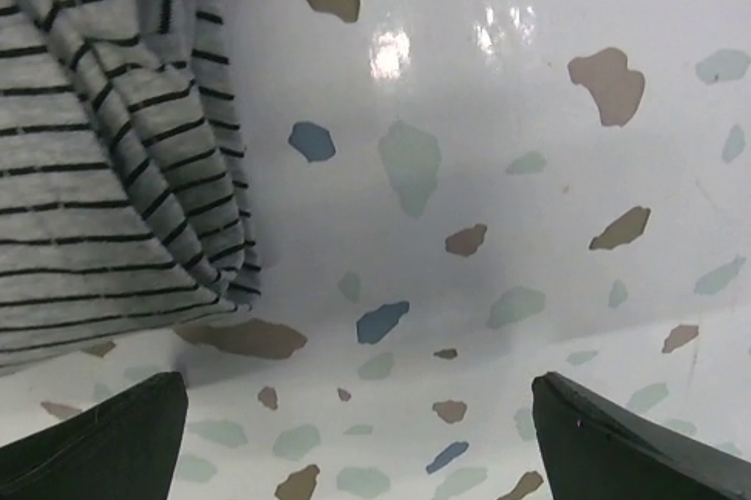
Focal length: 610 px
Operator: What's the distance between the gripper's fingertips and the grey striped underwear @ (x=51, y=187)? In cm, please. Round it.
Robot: 8
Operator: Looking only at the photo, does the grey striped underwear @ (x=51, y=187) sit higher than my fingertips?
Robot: yes
